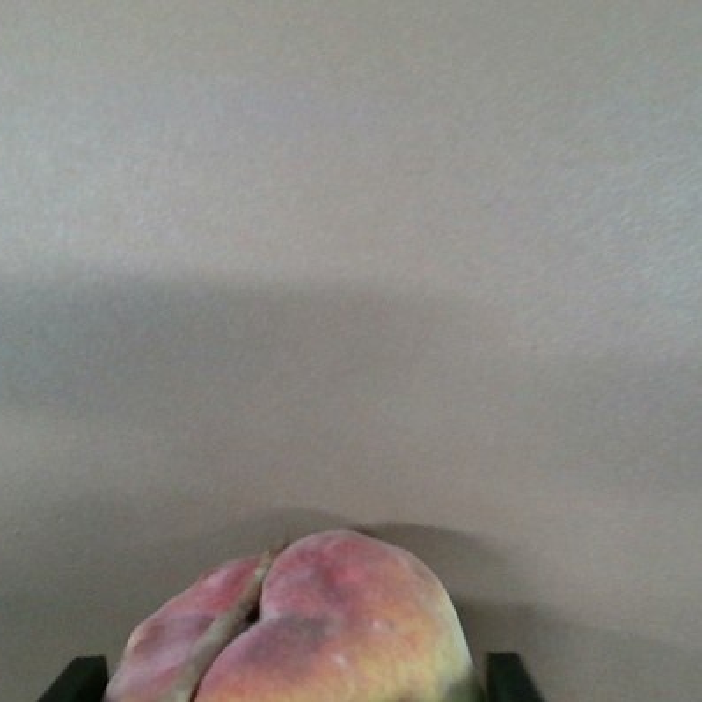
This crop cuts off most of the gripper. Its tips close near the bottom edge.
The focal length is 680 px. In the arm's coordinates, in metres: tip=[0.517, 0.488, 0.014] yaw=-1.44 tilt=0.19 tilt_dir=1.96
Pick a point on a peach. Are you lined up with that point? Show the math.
Peach: at (298, 695)
Where the gripper would land: (299, 672)
Gap right in the picture ≈ 0.010 m
Gap up in the picture ≈ 0.020 m (measured parallel to the ground, though from here the point appears below the landing spot)
Picture right, in the arm's axes = (cos(yaw), sin(yaw)) = (cos(-1.44), sin(-1.44)) = (0.130, -0.991)
Picture up, in the arm's axes = (-sin(yaw), cos(yaw)) = (0.991, 0.130)
Move = gap right · picture right + gap up · picture up = 0.010 · (0.130, -0.991) + 0.020 · (0.991, 0.130) = (0.021, -0.007) m
Goal = tip + move = (0.517, 0.488) + (0.021, -0.007) = (0.538, 0.481) m
Distance to move = √(0.021² + (-0.007)²) = 0.022 m
Lined up (within 0.02 m)? 0.022 ≥ 0.02, so no
